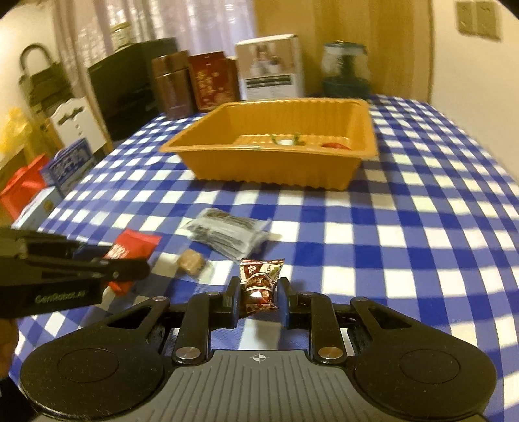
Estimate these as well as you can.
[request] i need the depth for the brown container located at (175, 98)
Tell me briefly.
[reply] Somewhere near 569 millimeters.
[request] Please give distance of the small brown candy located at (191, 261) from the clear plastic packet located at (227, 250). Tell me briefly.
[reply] The distance is about 36 millimeters.
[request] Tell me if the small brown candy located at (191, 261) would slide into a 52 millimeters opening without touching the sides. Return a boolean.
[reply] true
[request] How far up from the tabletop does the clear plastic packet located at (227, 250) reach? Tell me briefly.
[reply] I'd say 17 millimeters.
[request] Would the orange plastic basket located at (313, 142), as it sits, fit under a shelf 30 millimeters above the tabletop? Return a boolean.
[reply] false
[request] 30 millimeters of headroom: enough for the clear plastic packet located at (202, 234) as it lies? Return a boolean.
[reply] true
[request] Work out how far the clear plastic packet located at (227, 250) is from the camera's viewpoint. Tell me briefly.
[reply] It's about 222 millimeters away.
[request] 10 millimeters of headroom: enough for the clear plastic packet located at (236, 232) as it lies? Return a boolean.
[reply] false
